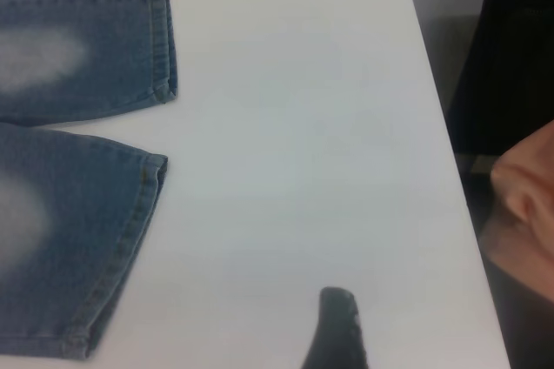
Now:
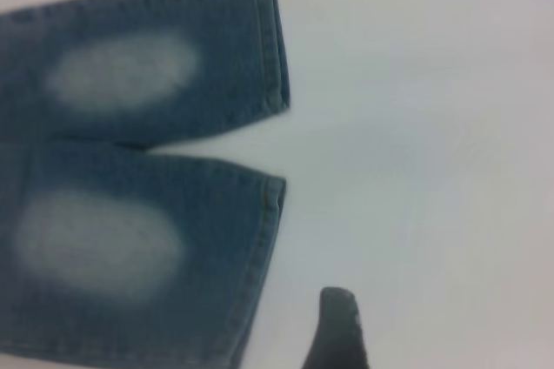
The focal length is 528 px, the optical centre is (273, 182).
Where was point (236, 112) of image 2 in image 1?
[120, 98]
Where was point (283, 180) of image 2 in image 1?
[165, 158]
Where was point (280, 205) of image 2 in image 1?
[160, 181]
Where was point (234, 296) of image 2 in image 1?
[101, 267]
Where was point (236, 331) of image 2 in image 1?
[100, 301]
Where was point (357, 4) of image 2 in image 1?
[245, 17]
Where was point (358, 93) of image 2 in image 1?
[244, 87]
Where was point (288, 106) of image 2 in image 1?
[175, 95]
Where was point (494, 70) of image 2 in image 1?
[365, 74]
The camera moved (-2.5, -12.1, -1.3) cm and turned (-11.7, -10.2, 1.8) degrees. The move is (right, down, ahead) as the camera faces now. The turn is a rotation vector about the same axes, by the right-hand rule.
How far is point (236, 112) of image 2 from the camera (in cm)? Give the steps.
In image 1: (120, 98)
Lens distortion: small
With the camera's turn undone = (120, 98) rotated by (11.7, 10.2, -1.8) degrees = (208, -9)
Disparity in y = -9 - 112 = -121 px
Pixels from centre = -9 - 182 = -191 px
Depth = (focal length × move down - pixels from centre × move ahead) / disparity = (528 × (-12.1) - (-191) × (-1.3)) / (-121) = (-6388.8 - 248.3) / (-121) = -6637.1 / (-121) = 54.9 cm
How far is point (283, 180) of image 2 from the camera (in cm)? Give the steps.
In image 1: (165, 158)
Lens distortion: small
With the camera's turn undone = (165, 158) rotated by (11.7, 10.2, -1.8) degrees = (257, 51)
Disparity in y = 51 - 180 = -129 px
Pixels from centre = 51 - 182 = -131 px
Depth = (focal length × move down - pixels from centre × move ahead) / disparity = (528 × (-12.1) - (-131) × (-1.3)) / (-129) = (-6388.8 - 170.3) / (-129) = -6559.1 / (-129) = 50.8 cm
